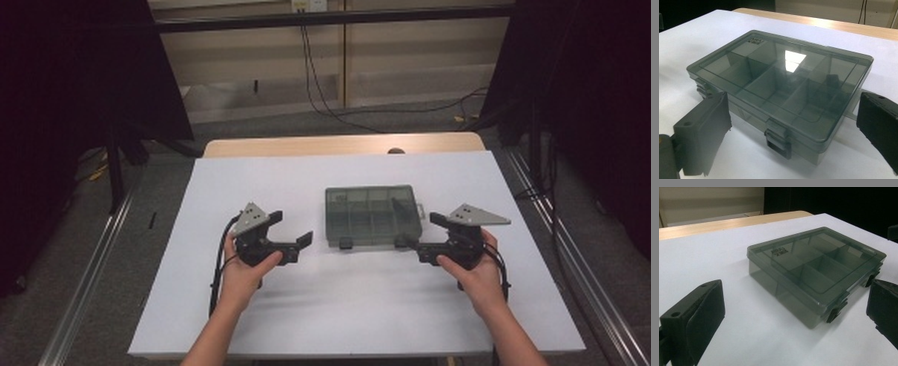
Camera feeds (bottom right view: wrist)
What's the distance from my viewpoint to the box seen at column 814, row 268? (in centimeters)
21.7

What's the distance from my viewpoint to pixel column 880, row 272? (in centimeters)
32.2

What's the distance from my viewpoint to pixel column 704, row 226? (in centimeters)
40.5

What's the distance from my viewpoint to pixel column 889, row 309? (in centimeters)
7.9

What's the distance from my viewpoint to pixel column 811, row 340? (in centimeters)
18.0

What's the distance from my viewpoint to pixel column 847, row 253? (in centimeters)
27.0

